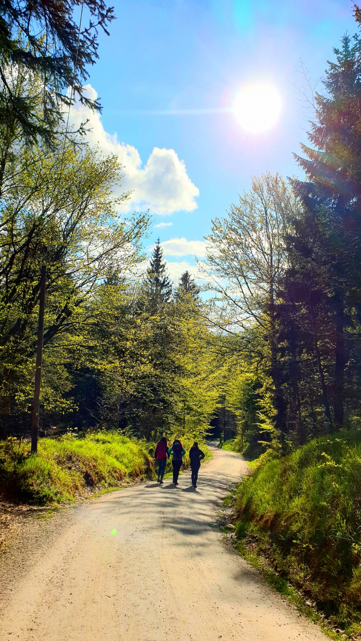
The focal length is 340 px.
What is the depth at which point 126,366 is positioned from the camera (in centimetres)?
1628

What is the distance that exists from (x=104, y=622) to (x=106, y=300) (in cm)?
982

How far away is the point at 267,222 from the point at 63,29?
11574mm

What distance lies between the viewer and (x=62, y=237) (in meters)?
11.9

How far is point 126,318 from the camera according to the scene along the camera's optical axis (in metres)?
13.5

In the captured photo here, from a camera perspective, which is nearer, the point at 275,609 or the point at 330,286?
the point at 275,609

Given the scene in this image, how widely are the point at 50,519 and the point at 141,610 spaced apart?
15.1ft

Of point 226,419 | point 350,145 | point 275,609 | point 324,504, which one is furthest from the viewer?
point 226,419

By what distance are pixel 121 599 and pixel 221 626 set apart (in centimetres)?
121

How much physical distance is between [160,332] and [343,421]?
10.4 m

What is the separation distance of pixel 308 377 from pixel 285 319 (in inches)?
88.7

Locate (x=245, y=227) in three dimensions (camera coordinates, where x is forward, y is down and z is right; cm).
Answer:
(1556, -428, 299)

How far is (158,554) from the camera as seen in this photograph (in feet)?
18.0

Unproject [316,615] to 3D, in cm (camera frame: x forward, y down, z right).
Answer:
(410, 356, 164)

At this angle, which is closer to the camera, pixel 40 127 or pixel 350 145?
pixel 40 127

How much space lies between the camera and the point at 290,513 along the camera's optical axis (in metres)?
6.12

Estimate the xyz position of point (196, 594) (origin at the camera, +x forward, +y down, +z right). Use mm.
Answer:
(4285, 3452, 196)

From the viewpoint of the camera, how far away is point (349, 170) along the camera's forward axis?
27.7 ft

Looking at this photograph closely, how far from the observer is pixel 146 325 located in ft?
50.4

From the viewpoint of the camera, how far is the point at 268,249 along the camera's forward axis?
49.9 feet

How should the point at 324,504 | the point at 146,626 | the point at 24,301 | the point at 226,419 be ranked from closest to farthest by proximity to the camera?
the point at 146,626, the point at 324,504, the point at 24,301, the point at 226,419

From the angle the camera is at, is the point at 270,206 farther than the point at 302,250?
Yes

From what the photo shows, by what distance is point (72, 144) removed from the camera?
7352 mm
